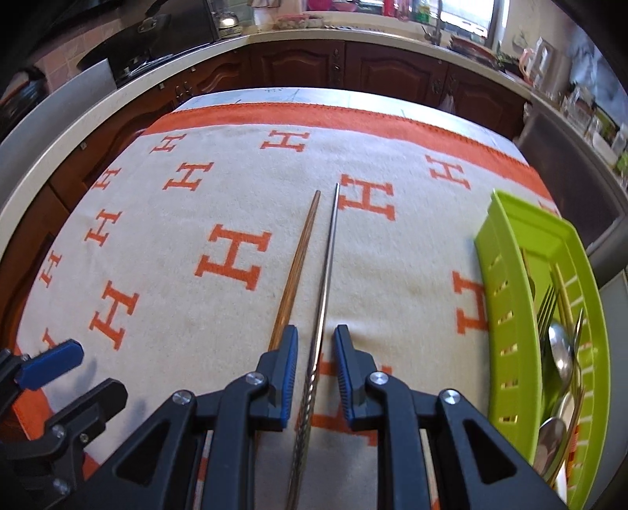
<question>depth of the spot at x=186, y=379
I need it in cm.</question>
<answer>11.4</answer>
<question>Okay, the spot at x=236, y=246 versus the spot at x=417, y=327: which one's closer to the camera?</question>
<answer>spot at x=417, y=327</answer>
<question>Which of the spot at x=450, y=405 and the spot at x=332, y=308 is at the greater distance from the camera?</question>
<answer>spot at x=332, y=308</answer>
<question>Can you tell how far the spot at x=418, y=386 is from the camera (cm)?</question>
<answer>11.3</answer>
<question>Judging from the image, how far is the spot at x=236, y=246 from the spot at x=362, y=468 (cm)?</question>
<answer>15.8</answer>
